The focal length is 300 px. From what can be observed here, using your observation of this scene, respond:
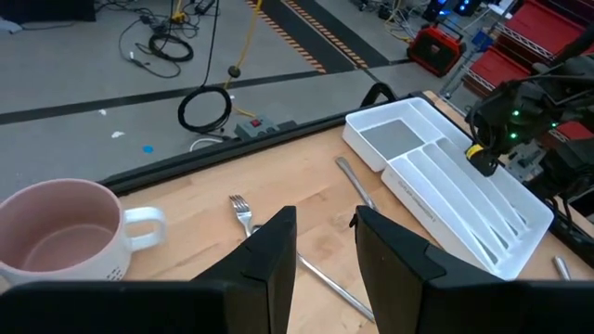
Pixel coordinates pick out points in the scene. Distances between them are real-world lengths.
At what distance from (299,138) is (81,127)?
4.648 ft

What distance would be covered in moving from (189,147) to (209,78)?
0.677 meters

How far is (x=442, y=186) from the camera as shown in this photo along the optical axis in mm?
571

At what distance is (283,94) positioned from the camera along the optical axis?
86.94 inches

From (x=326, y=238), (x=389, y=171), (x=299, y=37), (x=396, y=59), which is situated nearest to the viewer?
(x=326, y=238)

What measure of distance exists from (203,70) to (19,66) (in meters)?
0.977

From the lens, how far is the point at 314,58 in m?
2.707

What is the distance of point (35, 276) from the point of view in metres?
0.230

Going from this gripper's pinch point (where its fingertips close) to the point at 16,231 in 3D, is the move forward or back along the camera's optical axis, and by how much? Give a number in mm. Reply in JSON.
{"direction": "forward", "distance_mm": 155}

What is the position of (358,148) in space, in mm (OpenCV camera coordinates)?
(112, -40, 570)

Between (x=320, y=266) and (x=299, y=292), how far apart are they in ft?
0.163

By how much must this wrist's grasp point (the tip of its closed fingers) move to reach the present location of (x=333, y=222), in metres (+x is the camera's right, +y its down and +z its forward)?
(0.043, 0.062, 0.358)

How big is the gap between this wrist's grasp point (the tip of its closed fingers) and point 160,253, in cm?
30.7

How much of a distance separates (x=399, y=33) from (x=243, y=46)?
235.6cm

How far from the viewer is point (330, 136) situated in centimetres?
60.0

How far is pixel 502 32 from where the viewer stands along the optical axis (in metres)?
2.203

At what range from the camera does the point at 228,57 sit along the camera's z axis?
2288mm

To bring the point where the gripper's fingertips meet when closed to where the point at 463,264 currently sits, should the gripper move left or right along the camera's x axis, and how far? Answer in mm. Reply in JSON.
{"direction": "right", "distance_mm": 25}

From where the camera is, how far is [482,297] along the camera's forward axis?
1.75 inches

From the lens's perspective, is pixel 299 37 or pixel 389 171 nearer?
pixel 389 171

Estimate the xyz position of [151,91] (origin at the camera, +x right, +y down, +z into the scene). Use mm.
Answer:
(-887, -472, 1794)

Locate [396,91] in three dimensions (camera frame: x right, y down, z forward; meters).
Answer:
(0.917, -0.741, 2.828)

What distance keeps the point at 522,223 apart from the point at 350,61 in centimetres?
258.0

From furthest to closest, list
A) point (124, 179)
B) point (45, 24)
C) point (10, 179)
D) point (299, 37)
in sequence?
point (299, 37) > point (45, 24) > point (10, 179) > point (124, 179)

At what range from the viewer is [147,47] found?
205.1 cm

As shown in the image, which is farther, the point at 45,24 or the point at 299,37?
the point at 299,37
